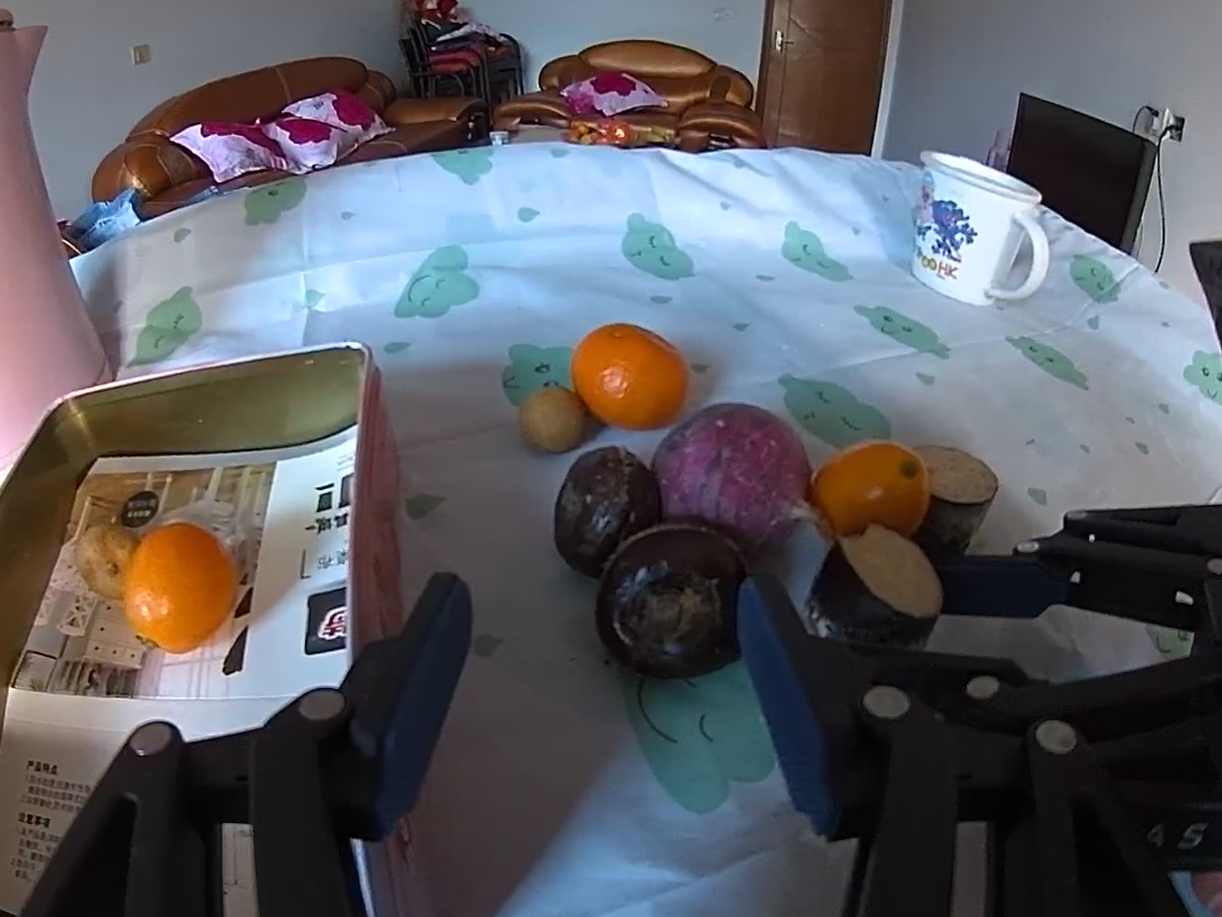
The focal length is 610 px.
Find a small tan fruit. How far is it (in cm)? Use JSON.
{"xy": [556, 419], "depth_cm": 22.2}
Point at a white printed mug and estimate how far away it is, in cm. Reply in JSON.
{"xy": [974, 213], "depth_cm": 34.2}
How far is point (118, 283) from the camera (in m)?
0.292
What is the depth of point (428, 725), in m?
0.085
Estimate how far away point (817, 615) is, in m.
0.144
